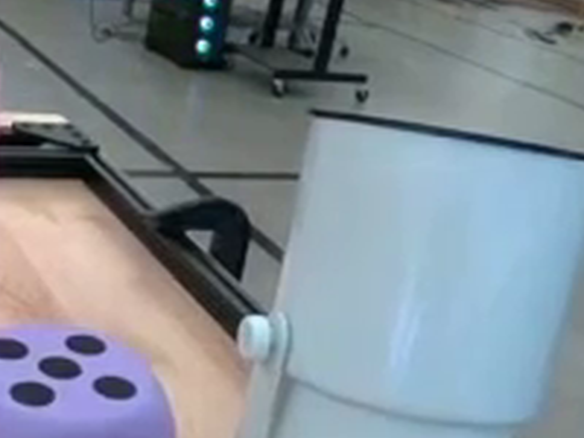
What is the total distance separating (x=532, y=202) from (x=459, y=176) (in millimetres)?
26

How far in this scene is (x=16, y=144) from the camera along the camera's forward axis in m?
0.812

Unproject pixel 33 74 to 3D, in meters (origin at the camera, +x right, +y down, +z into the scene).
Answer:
(-1.157, -0.641, 4.208)

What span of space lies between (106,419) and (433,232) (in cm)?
13.1

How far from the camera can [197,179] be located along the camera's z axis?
343.7 cm

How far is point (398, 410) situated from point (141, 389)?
97mm

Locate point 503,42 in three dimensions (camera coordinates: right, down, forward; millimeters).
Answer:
(1216, -1021, 6024)

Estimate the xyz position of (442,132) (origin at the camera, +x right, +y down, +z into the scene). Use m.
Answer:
(0.046, -0.026, 0.317)

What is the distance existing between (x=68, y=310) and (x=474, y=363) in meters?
0.318

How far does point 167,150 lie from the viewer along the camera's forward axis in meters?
3.690

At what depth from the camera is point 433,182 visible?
31.7 centimetres

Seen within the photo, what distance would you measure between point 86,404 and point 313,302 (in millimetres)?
90

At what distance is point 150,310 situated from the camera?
1.966 feet

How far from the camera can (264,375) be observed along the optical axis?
352 mm

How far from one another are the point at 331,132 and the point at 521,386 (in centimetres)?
10.9

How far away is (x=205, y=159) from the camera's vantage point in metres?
3.678

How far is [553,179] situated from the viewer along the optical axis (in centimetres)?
32.2

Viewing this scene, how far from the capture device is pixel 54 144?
81.2 cm
